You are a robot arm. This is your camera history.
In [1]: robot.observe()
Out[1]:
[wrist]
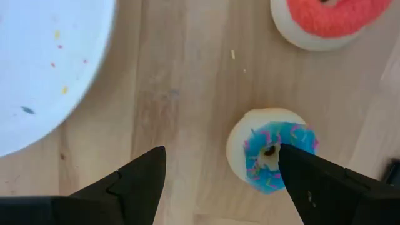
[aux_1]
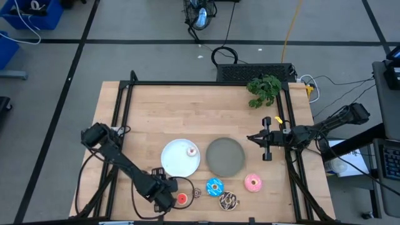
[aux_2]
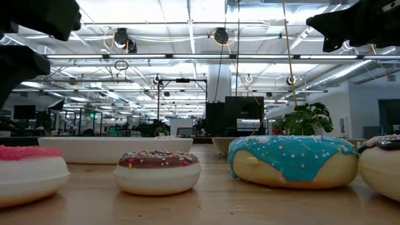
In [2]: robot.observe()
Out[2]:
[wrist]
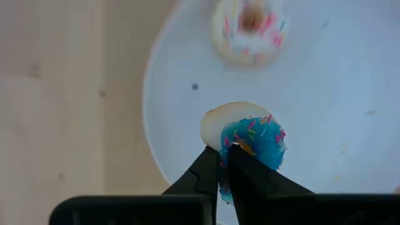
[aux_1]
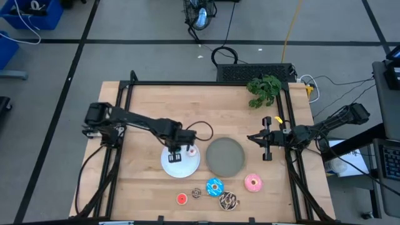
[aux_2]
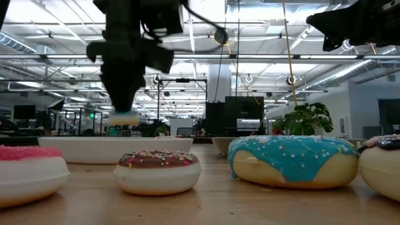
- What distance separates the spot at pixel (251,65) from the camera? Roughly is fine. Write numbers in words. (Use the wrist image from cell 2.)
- Fourteen centimetres.
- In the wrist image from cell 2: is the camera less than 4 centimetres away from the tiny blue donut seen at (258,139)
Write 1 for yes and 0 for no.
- 0
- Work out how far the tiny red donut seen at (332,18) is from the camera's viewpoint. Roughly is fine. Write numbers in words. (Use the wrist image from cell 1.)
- Ten centimetres.
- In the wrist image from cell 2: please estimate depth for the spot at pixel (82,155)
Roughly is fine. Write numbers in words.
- Seventeen centimetres.
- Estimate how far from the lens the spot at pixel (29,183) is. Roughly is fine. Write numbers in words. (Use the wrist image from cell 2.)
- Eighteen centimetres.
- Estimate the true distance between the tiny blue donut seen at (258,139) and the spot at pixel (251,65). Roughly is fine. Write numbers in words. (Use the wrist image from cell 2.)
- Six centimetres.
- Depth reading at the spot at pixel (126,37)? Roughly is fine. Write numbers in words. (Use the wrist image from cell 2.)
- Fourteen centimetres.
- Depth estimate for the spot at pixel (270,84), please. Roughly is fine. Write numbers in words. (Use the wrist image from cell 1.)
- Thirteen centimetres.
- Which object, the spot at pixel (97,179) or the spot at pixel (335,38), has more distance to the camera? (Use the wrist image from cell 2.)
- The spot at pixel (97,179).
